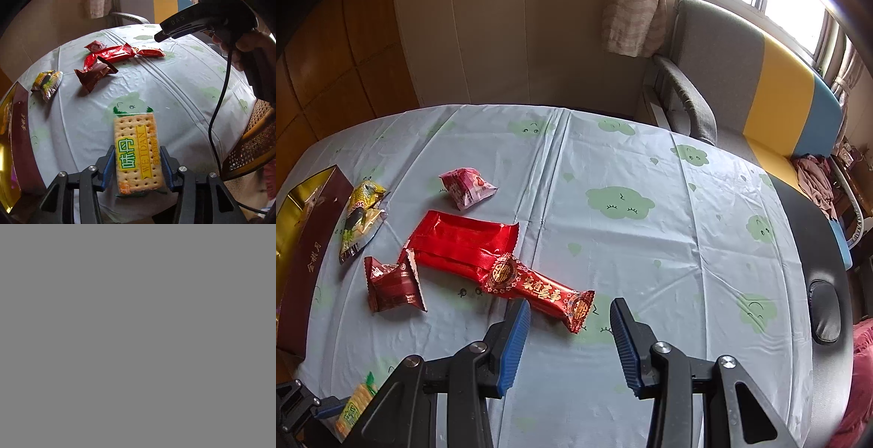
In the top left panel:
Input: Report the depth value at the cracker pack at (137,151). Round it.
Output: The camera is 4 in from the cracker pack at (137,151).
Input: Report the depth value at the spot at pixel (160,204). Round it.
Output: The camera is 4 in from the spot at pixel (160,204).
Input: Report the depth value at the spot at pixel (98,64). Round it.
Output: The camera is 6 in from the spot at pixel (98,64).
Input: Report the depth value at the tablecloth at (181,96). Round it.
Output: The camera is 7 in from the tablecloth at (181,96).
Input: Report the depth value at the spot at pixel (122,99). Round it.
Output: The camera is 6 in from the spot at pixel (122,99).
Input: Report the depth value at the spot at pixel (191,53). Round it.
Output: The camera is 10 in from the spot at pixel (191,53).
